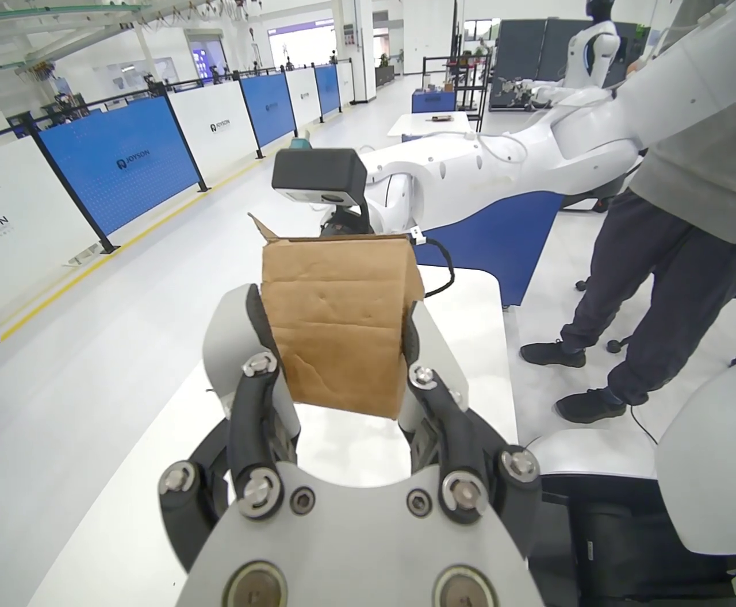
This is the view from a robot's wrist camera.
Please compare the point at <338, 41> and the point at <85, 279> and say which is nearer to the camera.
The point at <85, 279>
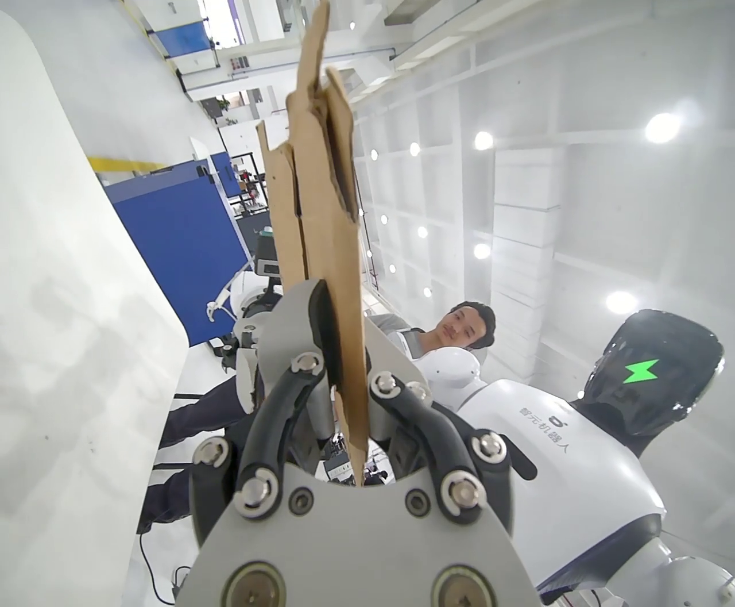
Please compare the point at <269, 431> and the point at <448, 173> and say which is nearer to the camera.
The point at <269, 431>
